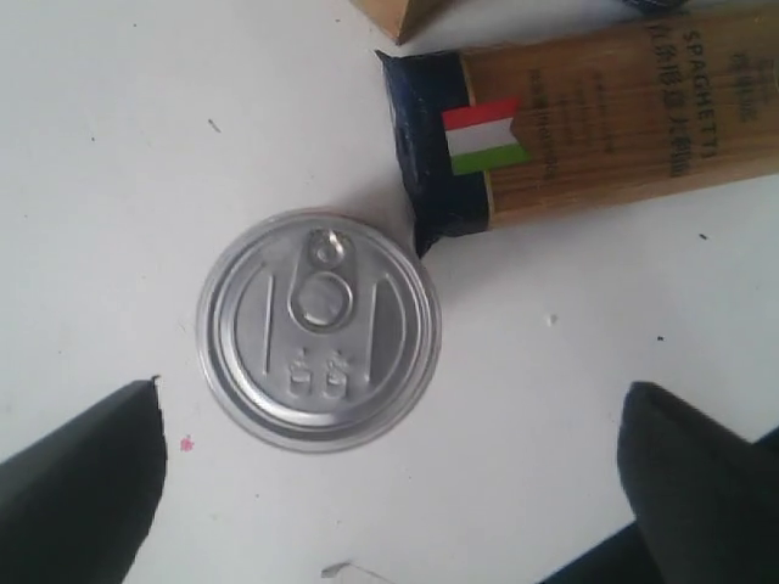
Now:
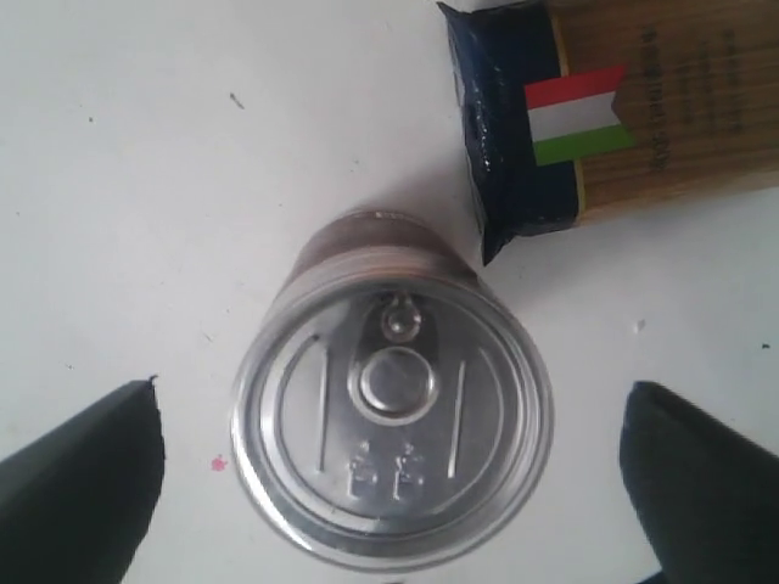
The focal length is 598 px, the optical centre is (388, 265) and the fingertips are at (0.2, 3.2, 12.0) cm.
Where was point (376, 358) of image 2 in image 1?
[309, 281]
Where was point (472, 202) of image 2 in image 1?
[406, 209]
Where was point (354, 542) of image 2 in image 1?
[293, 431]
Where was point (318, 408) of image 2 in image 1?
[265, 321]
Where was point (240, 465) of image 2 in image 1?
[207, 373]
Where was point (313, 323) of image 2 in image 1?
[261, 253]
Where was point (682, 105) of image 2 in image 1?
[565, 130]
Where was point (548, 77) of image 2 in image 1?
[459, 106]
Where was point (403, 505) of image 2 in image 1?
[330, 402]
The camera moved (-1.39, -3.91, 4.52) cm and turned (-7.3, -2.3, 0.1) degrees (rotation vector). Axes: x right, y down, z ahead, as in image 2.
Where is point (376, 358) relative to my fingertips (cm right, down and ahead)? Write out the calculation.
Match in image 1: (309, 281)
Lens distortion: small
With the camera's turn undone = (309, 281) rotated by (7.3, 2.3, -0.1) degrees = (333, 205)
Parallax in y = 205 - 358 = -153 px
Pixels from centre = 205 - 265 = -60 px
Depth = (focal length * move down - pixels from centre * move ahead) / parallax = (598 * (-3.91) - (-60) * 4.52) / (-153) = (-2338.18 - (-271.2)) / (-153) = -2066.98 / (-153) = 13.5 cm
Right of the camera = (x - centre x) * depth / focal length = (376 - 388) * 13.5 / 598 = -0.3 cm
Down from the camera = (y - centre y) * depth / focal length = (358 - 265) * 13.5 / 598 = 2.1 cm
Offset = (right, down, depth) - fingertips = (-0.3, 2.1, 13.5) - (0.2, 3.2, 12.0) = (-0.5, -1.1, 1.5) cm
Between the fingers? no
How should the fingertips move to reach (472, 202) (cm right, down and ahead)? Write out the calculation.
Match in image 1: (406, 209)
Lens distortion: small
With the camera's turn undone = (406, 209) rotated by (7.3, 2.3, -0.1) degrees = (431, 131)
Parallax in y = 131 - 202 = -71 px
Pixels from centre = 131 - 265 = -134 px
Depth = (focal length * move down - pixels from centre * move ahead) / parallax = (598 * (-3.91) - (-134) * 4.52) / (-71) = (-2338.18 - (-605.68)) / (-71) = -1732.5 / (-71) = 24.4 cm
Right of the camera = (x - centre x) * depth / focal length = (472 - 388) * 24.4 / 598 = 3.4 cm
Down from the camera = (y - centre y) * depth / focal length = (202 - 265) * 24.4 / 598 = -2.6 cm
Offset = (right, down, depth) - fingertips = (3.4, -2.6, 24.4) - (0.2, 3.2, 12.0) = (3.2, -5.8, 12.4) cm
Between the fingers? no
